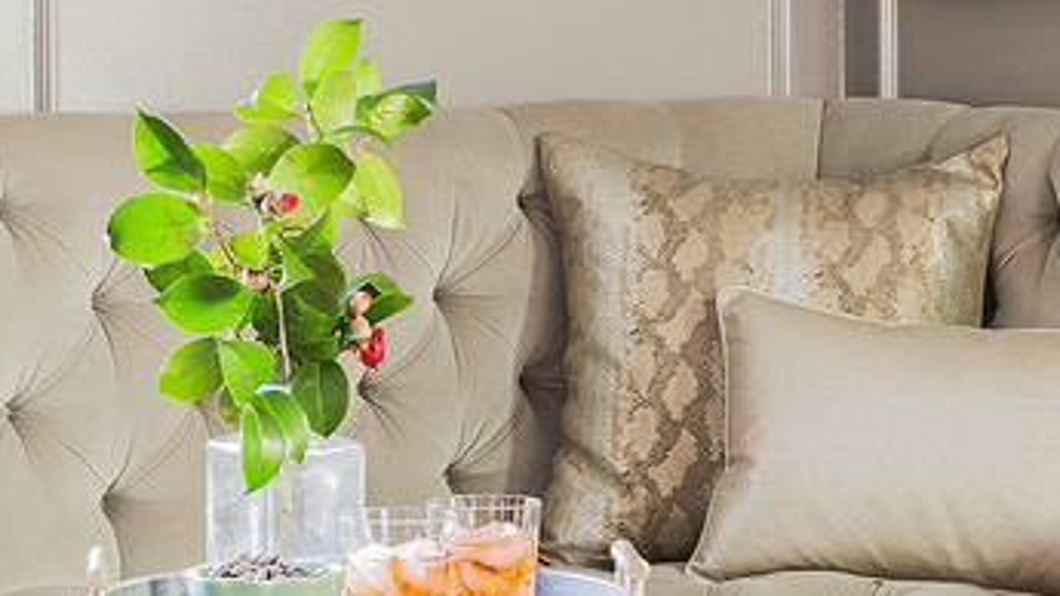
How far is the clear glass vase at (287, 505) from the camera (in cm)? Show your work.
Opposite edges: (204, 500), (366, 500)
Real span ≈ 12.1 cm
Span in the image = 366 - 204 = 162 px
Focal length ≈ 3470 px
Depth = focal length * real span / span in the image = 3470 * 12.1 / 162 = 259.2 cm
